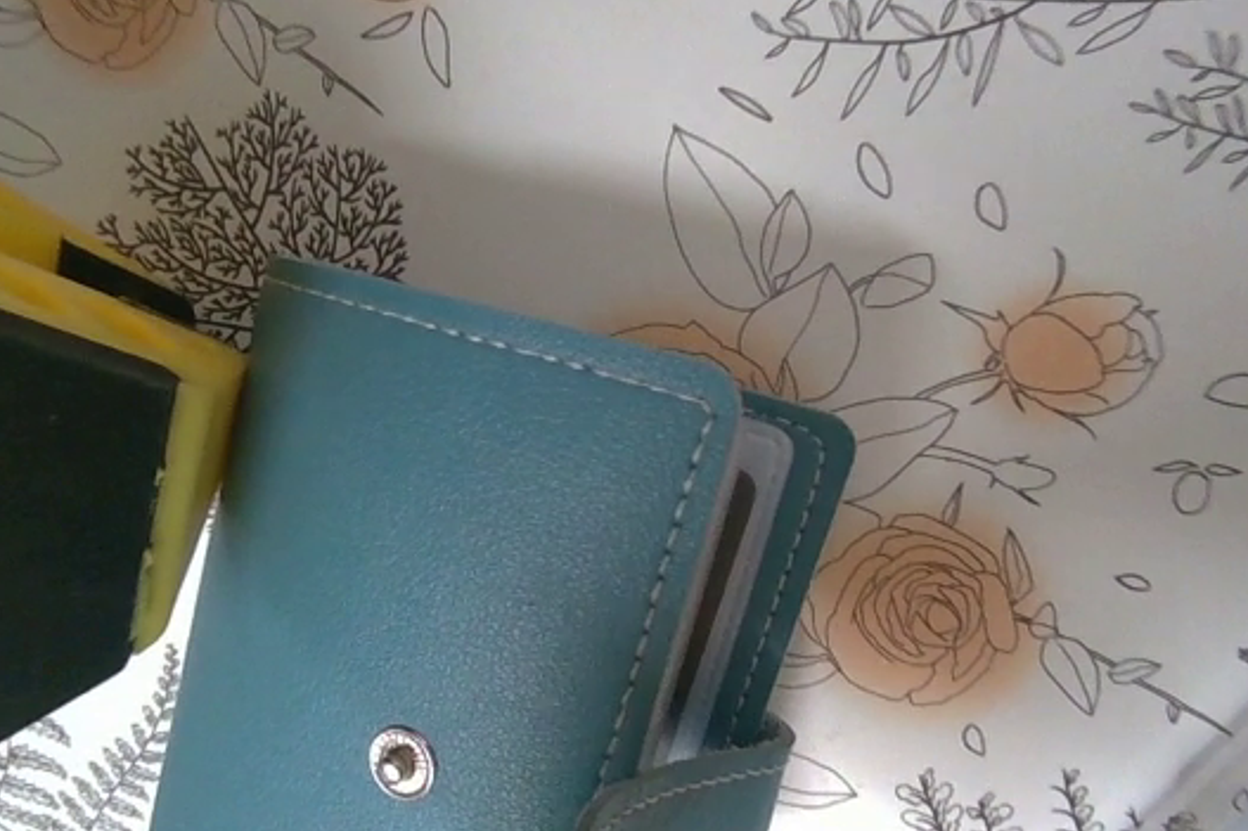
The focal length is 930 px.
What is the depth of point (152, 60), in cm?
13.3
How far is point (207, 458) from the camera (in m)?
0.10
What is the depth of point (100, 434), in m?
0.09
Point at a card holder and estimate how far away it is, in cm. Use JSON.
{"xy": [474, 500], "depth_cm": 9.9}
